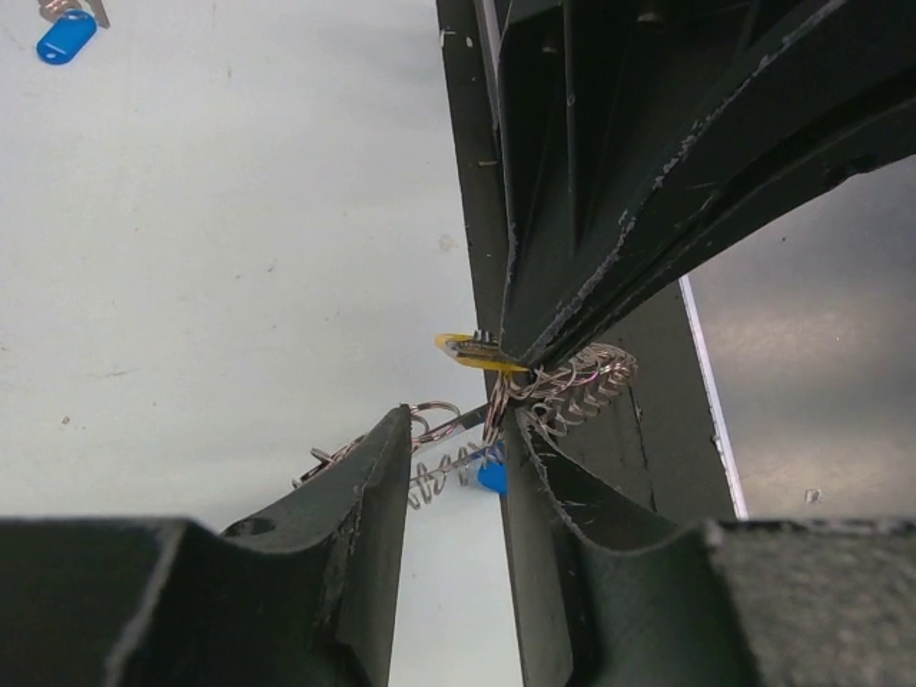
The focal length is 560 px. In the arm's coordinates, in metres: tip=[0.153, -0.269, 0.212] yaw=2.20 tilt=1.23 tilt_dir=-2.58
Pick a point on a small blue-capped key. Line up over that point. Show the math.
Small blue-capped key: pixel (72, 32)
Where the gripper would land: (400, 489)
Gap right in the picture ≈ -0.242 m
Gap up in the picture ≈ 0.312 m
Picture right, in the arm's axes = (cos(yaw), sin(yaw)) = (cos(2.20), sin(2.20)) = (-0.589, 0.808)
Picture up, in the arm's axes = (-sin(yaw), cos(yaw)) = (-0.808, -0.589)
Move = gap right × picture right + gap up × picture up = -0.242 × (-0.589, 0.808) + 0.312 × (-0.808, -0.589) = (-0.110, -0.379) m
Target = tip + move = (0.153, -0.269) + (-0.110, -0.379) = (0.043, -0.648) m
Distance to move = √((-0.110)² + (-0.379)²) = 0.395 m
Lined up before the move (within 0.02 m)? 0.395 ≥ 0.02, so no
